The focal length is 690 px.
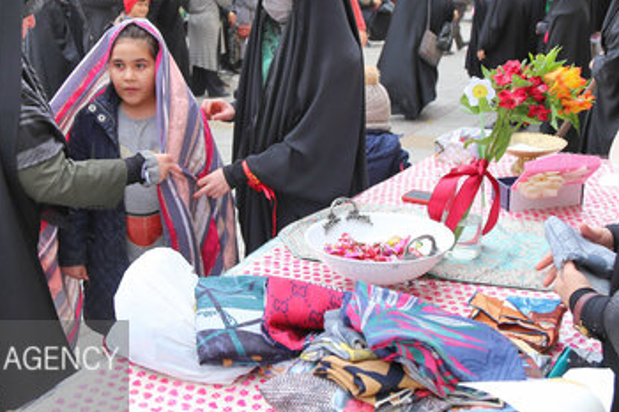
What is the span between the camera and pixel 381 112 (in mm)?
4202

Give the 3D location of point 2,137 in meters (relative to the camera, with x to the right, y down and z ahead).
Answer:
(-0.90, -0.20, 1.98)

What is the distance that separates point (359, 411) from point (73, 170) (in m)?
1.25

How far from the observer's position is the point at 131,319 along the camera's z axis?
1649mm

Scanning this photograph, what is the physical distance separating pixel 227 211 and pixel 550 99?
1.43 meters

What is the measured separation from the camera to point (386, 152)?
12.9ft

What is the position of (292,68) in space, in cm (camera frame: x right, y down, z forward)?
(-7, -57, 278)

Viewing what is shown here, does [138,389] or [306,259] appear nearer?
[138,389]

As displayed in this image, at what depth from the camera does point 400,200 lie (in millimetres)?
2803

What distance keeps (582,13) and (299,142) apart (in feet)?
17.3

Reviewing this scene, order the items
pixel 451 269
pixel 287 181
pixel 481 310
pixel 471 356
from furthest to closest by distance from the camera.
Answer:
pixel 287 181 → pixel 451 269 → pixel 481 310 → pixel 471 356

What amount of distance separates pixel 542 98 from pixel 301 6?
1041mm

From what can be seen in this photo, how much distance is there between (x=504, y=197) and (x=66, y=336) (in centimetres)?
173

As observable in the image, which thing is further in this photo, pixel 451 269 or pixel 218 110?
pixel 218 110

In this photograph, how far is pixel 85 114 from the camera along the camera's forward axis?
2741 mm

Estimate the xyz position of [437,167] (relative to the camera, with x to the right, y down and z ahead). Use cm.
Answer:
(60, -19, 327)

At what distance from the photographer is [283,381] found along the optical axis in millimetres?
1520

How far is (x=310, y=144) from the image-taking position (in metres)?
2.76

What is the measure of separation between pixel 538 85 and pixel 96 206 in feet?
4.88

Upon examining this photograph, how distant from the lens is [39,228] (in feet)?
7.50

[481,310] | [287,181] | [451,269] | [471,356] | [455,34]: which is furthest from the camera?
[455,34]

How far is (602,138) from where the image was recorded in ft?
15.7
